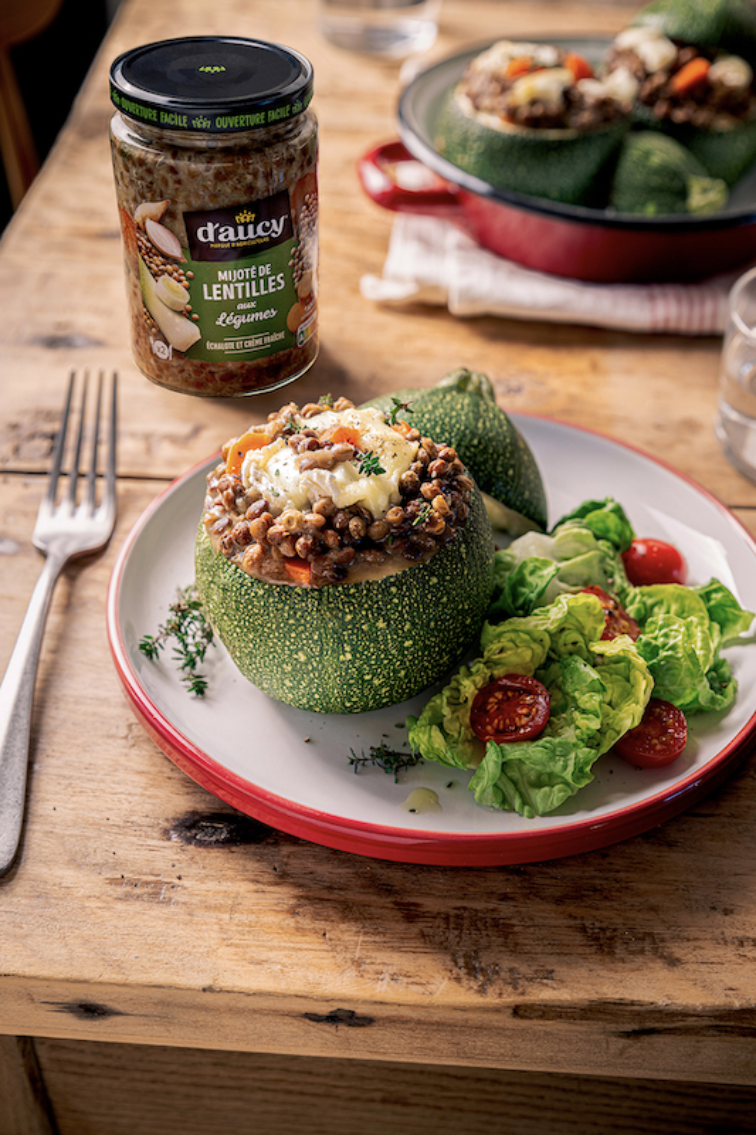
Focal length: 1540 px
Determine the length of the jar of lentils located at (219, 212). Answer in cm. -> Somewhere around 13.2 centimeters.
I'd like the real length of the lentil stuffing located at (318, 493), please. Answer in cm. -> My estimate is 10.6 centimeters.
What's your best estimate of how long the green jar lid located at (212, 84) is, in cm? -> About 7.2 centimeters, I think.
